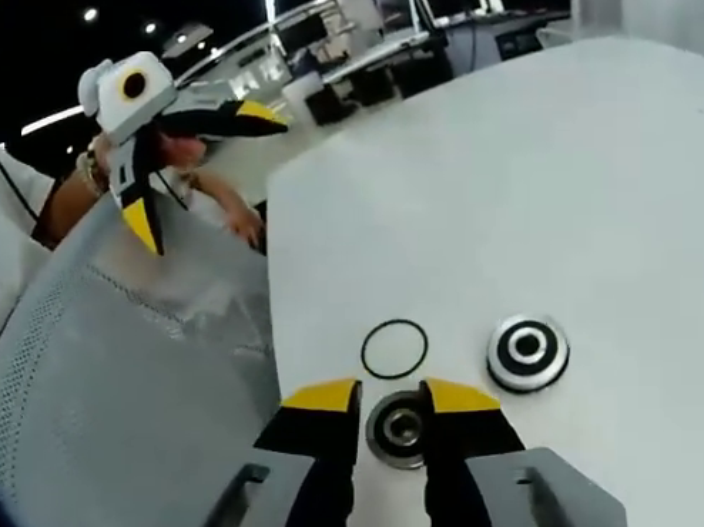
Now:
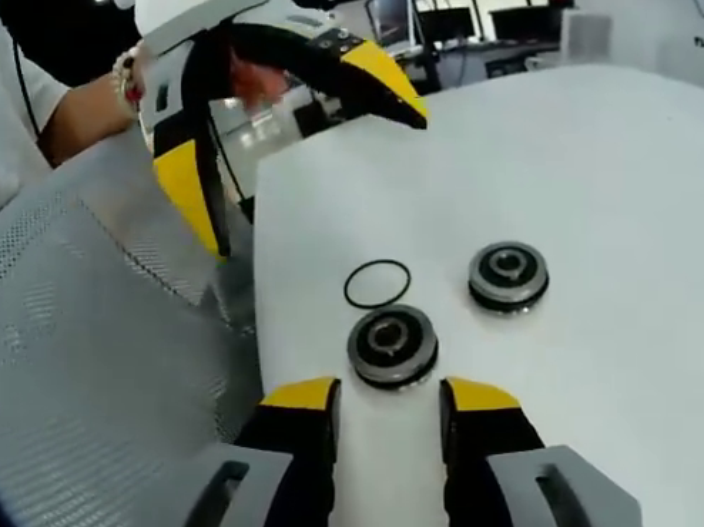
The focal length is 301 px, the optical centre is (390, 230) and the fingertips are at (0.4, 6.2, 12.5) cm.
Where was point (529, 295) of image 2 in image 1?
[546, 381]
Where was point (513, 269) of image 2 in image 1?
[533, 354]
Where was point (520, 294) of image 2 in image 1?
[538, 381]
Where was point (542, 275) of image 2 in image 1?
[562, 353]
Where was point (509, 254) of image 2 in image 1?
[528, 333]
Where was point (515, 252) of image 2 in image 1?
[534, 331]
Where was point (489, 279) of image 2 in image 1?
[506, 364]
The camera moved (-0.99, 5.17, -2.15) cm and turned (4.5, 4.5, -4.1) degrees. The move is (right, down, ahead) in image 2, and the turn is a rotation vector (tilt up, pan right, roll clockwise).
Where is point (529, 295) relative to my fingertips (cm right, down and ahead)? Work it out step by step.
Same point in image 1: (546, 381)
Lens distortion: too large to triangulate
Estimated depth: about 13.4 cm
Right of the camera: about 6.8 cm
Down from the camera: about 3.2 cm
From the fingertips = (right, down, depth) - fingertips = (6.8, 3.2, 13.4) - (0.4, 6.2, 12.5) = (6.4, -3.0, 0.9) cm
Between the fingers? no
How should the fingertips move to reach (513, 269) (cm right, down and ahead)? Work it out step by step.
Same point in image 1: (533, 354)
Lens distortion: too large to triangulate
Estimated depth: about 14.6 cm
Right of the camera: about 6.4 cm
Down from the camera: about 2.0 cm
From the fingertips = (right, down, depth) - fingertips = (6.4, 2.0, 14.6) - (0.4, 6.2, 12.5) = (6.0, -4.2, 2.1) cm
Between the fingers? no
